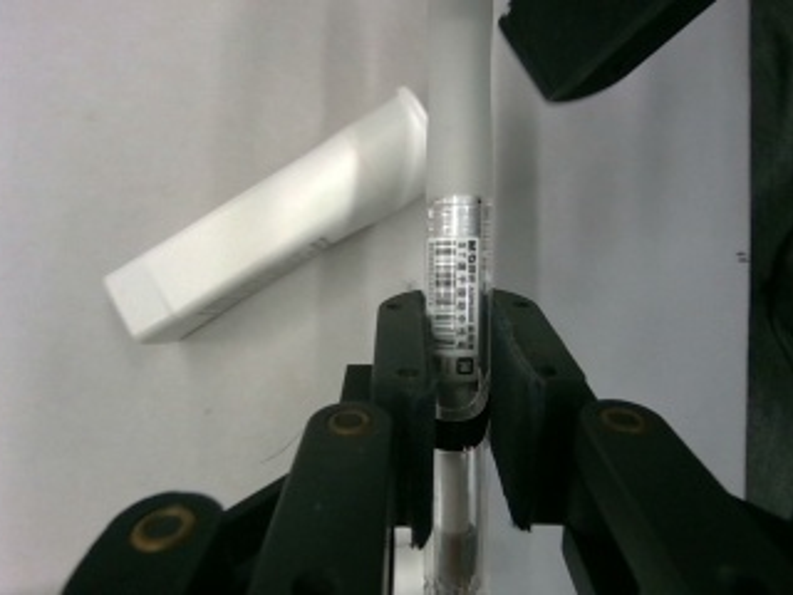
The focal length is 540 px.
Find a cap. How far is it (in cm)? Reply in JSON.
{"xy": [142, 303], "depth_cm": 13.0}
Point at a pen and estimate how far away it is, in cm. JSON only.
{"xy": [459, 149], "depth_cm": 8.1}
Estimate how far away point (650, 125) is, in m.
0.148
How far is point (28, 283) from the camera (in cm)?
15.3
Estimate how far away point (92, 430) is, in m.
0.148
